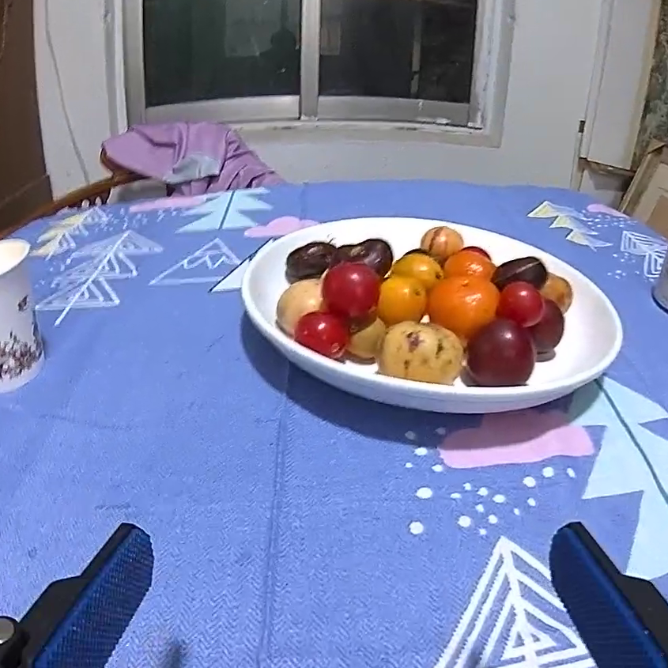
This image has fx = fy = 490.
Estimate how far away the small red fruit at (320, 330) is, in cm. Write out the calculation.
Actual size ≈ 2.9 cm
Edges: (299, 321), (348, 343)
Size in the image = sqrt((348 - 299)^2 + (343 - 321)^2) = 54 px
Distance from the camera = focal length * actual size / size in the image = 490 * 2.9 / 54 = 26.3 cm
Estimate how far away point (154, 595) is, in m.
0.171
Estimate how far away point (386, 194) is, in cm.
56.8
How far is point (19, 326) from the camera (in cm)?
25.2
